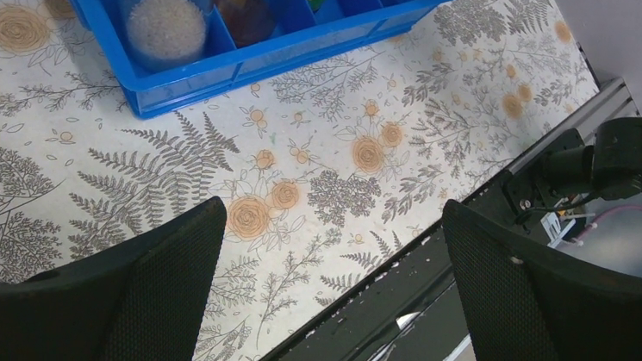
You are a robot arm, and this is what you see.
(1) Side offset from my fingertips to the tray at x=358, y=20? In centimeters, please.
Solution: Right by 1.8 centimeters.
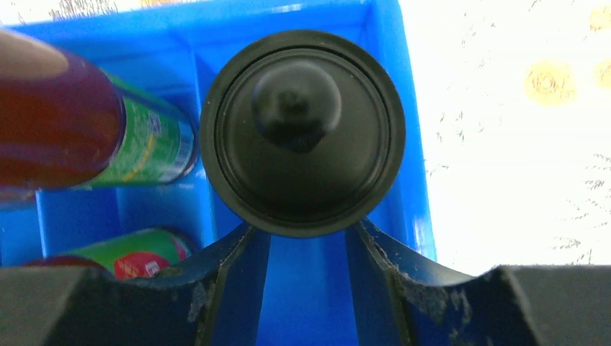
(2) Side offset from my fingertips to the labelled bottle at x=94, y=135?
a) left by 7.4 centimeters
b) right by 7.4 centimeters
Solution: a) left by 7.4 centimeters
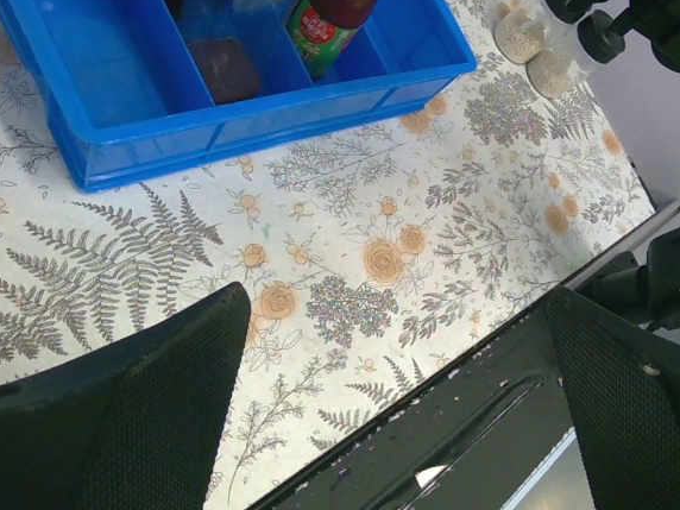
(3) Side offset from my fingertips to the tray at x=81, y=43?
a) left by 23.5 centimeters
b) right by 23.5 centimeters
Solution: a) left by 23.5 centimeters
